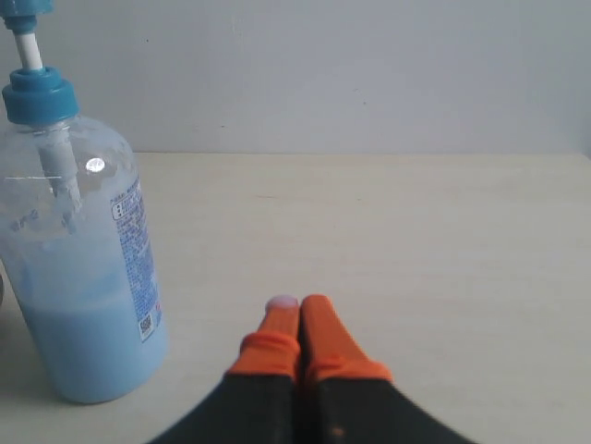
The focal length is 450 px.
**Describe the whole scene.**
A see-through pump bottle partly filled with blue liquid stands at the left on a pale tabletop, with a plain light grey wall behind. Orange-tipped gripper fingers reach in from the bottom, with a small pale pinkish rounded shape at their tips. The rest of the tabletop is mostly empty.

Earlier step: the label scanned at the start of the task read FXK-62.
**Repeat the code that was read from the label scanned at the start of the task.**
FXK-62

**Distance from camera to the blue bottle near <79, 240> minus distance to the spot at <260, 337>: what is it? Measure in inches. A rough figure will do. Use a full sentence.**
The blue bottle near <79, 240> sits deeper in the scene than the spot at <260, 337>, by 7 inches.

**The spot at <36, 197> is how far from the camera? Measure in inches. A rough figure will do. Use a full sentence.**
From where the picture was taken, the spot at <36, 197> is about 10 inches away.

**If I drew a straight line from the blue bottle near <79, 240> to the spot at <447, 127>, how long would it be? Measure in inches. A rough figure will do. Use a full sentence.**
The real-world distance between the blue bottle near <79, 240> and the spot at <447, 127> is approximately 22 inches.

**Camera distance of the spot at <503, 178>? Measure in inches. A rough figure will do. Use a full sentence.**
Relative to the camera, the spot at <503, 178> sits at a depth of 25 inches.

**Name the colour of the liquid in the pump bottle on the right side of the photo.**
Blue, but the bottle is on the left.

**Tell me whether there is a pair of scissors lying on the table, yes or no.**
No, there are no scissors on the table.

